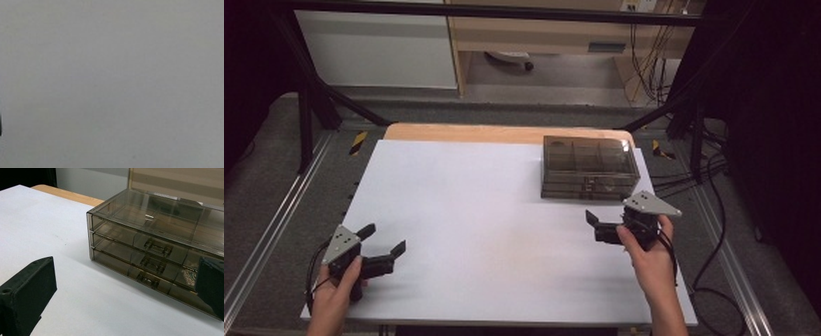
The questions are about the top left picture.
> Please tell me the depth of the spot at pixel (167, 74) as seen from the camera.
Maybe 21.1 cm.
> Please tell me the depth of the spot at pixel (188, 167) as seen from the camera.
Maybe 15.7 cm.
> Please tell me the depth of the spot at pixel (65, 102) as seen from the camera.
Maybe 18.4 cm.
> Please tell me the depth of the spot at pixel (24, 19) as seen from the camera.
Maybe 25.0 cm.
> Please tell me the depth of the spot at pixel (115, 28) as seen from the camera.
Maybe 25.1 cm.
